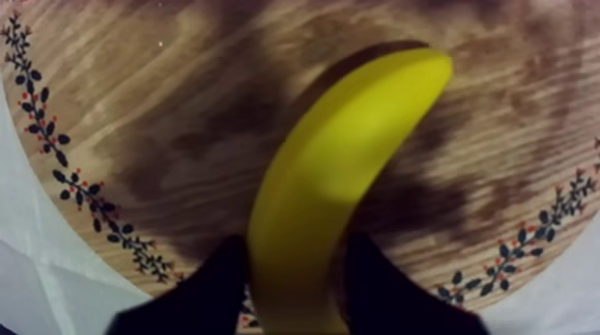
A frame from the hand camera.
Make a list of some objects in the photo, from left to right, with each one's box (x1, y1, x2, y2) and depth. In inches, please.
round wooden board: [0, 0, 600, 311], 5.0 in
white cloth: [0, 83, 600, 335], 6.8 in

